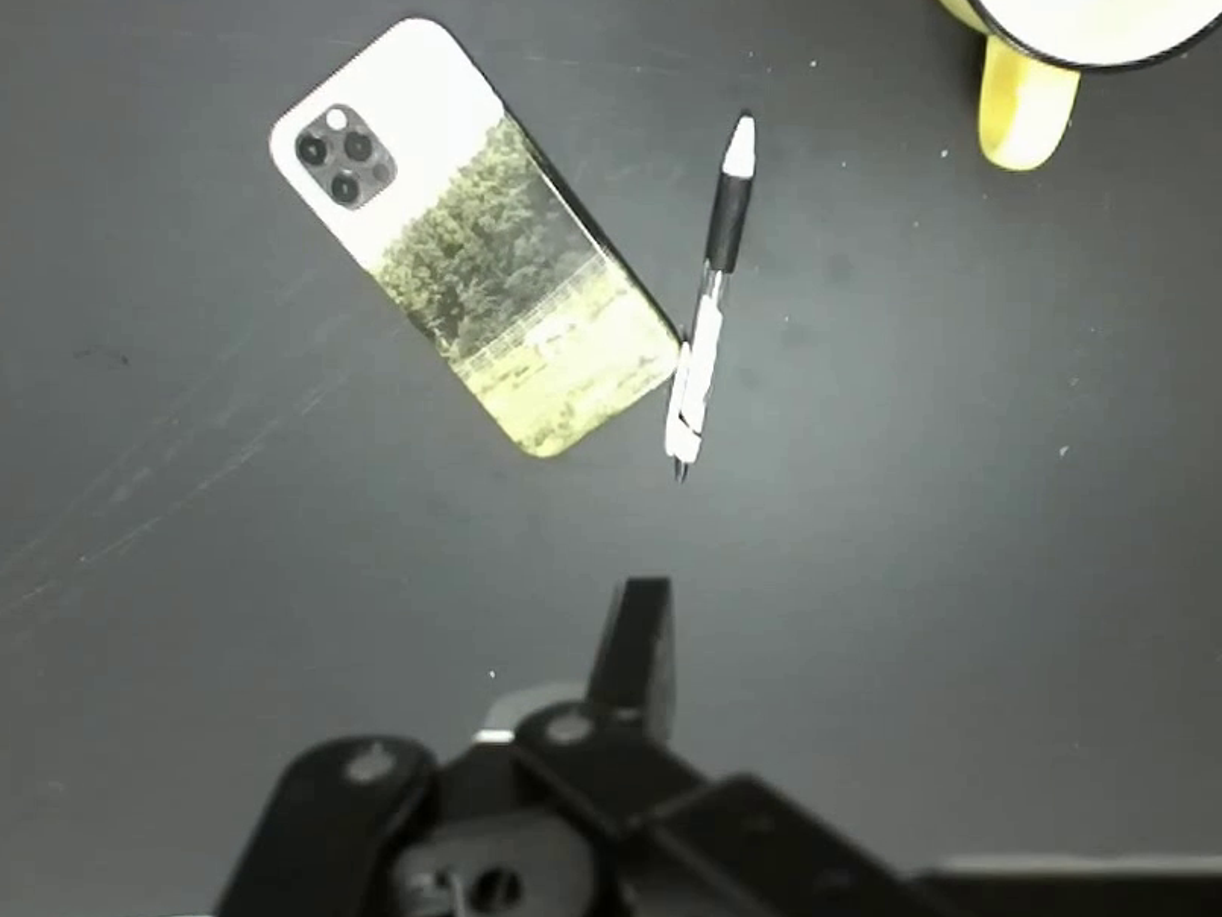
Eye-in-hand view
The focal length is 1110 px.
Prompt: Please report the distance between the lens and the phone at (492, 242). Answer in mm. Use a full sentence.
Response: Looking through the camera, the phone at (492, 242) is about 395 mm away.

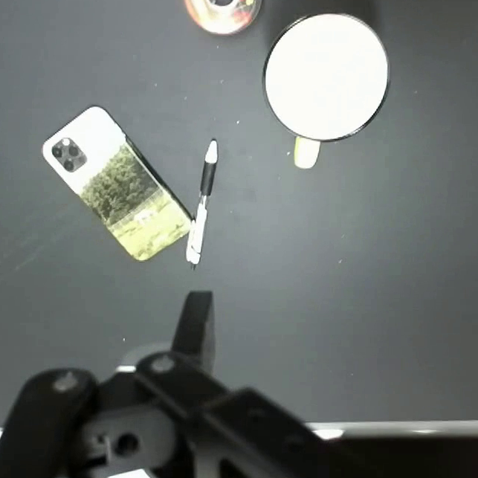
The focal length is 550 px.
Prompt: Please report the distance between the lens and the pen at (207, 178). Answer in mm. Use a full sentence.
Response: Looking through the camera, the pen at (207, 178) is about 531 mm away.

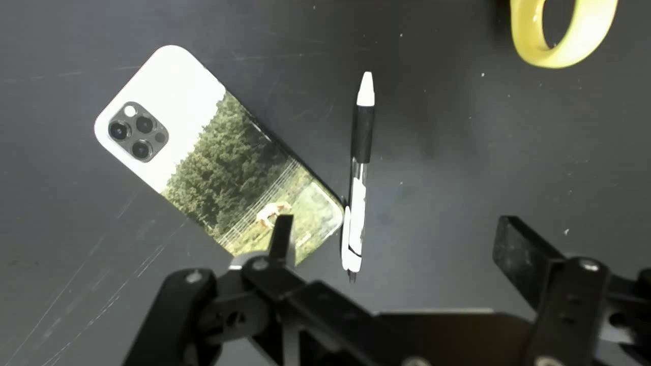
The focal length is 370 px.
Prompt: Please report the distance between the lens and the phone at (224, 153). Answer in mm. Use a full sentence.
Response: Looking through the camera, the phone at (224, 153) is about 224 mm away.

